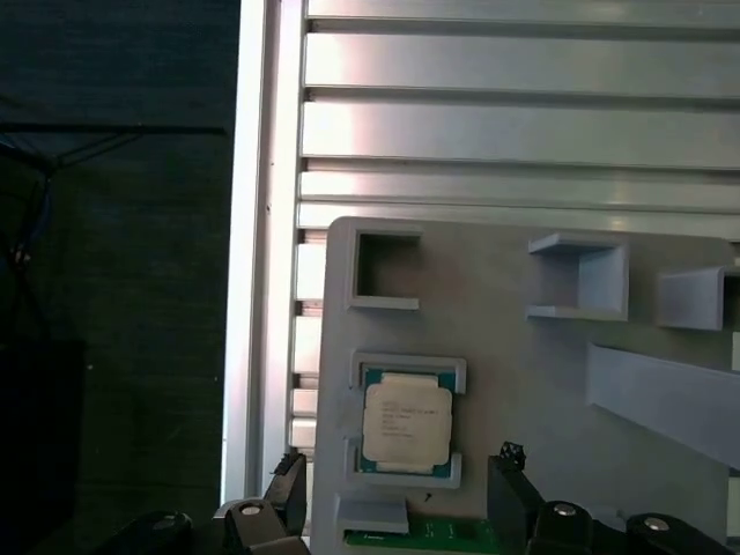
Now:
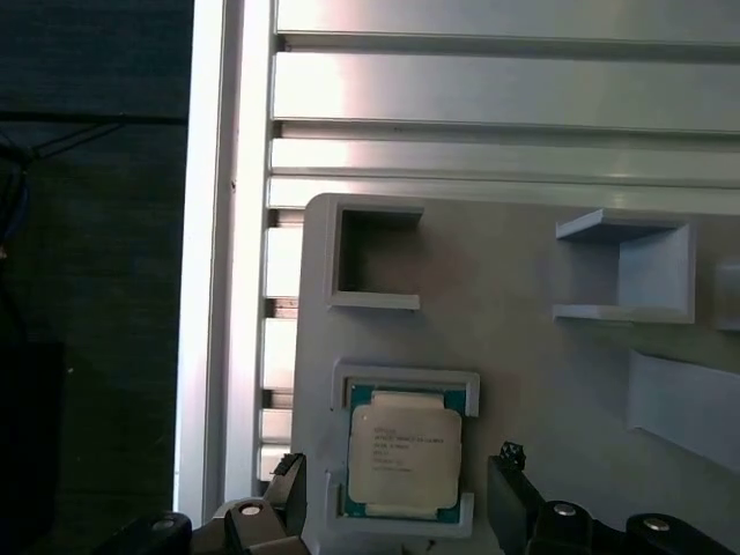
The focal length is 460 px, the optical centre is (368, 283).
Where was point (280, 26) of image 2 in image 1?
[307, 80]
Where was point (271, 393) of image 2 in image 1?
[299, 377]
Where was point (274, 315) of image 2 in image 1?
[302, 313]
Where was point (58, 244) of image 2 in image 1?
[79, 247]
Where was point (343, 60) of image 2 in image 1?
[361, 108]
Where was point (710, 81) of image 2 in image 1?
[654, 126]
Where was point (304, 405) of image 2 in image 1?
[328, 385]
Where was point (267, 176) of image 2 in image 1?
[297, 201]
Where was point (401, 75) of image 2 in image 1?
[405, 121]
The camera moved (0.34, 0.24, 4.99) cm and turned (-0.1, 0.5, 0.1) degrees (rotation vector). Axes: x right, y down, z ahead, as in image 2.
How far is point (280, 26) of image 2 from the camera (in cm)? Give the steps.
In image 1: (307, 80)
Lens distortion: small
Corrected for the turn = (307, 80) rotated by (0.1, -0.5, -0.1) degrees = (303, 79)
Parallax in y = 79 - 26 = 53 px
Pixels from centre = 79 - 283 = -204 px
Depth = (focal length × move down - pixels from centre × move ahead) / parallax = (460 × 0.24 - (-204) × 4.99) / 53 = (110.4 - (-1017.96)) / 53 = 1128.36 / 53 = 21.3 cm
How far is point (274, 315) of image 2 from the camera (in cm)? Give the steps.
In image 1: (302, 313)
Lens distortion: small
Corrected for the turn = (302, 313) rotated by (0.1, -0.5, -0.1) degrees = (298, 312)
Parallax in x = 298 - 274 = 24 px
Pixels from centre = 298 - 368 = -70 px
Depth = (focal length × move right - pixels from centre × move ahead) / parallax = (460 × 0.34 - (-70) × 4.99) / 24 = (156.4 - (-349.3)) / 24 = 505.7 / 24 = 21.1 cm
